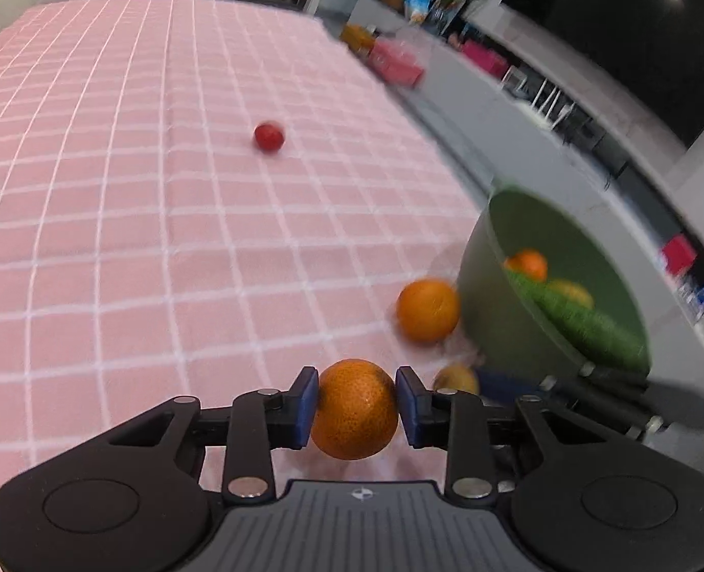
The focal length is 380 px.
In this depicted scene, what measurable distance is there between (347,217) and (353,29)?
2.228 meters

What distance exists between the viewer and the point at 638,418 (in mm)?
134

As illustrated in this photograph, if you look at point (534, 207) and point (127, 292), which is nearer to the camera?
point (127, 292)

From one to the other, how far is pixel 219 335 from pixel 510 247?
0.931ft

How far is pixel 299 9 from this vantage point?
7.742 ft

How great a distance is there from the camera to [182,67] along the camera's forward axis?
0.394 m

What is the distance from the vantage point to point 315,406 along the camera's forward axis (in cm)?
13.0

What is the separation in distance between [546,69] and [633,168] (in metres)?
0.654

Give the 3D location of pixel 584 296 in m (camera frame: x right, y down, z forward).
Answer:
(0.199, 0.009, 0.286)

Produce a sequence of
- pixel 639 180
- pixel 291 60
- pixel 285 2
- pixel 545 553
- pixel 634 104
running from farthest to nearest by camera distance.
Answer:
pixel 285 2 > pixel 639 180 > pixel 634 104 > pixel 291 60 > pixel 545 553

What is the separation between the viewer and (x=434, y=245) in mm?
354

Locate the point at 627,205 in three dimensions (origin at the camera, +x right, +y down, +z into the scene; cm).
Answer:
(121.0, -35.7, 133.6)

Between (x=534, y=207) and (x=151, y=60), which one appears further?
(x=151, y=60)

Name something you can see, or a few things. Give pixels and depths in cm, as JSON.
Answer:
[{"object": "small red fruit", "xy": [268, 136], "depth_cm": 32.9}, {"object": "green bowl", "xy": [477, 272], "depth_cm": 24.9}]

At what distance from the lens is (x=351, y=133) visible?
428 millimetres

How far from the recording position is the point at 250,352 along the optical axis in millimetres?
219

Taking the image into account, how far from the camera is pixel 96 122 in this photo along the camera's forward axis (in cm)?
28.0

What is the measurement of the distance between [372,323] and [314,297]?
0.045 metres
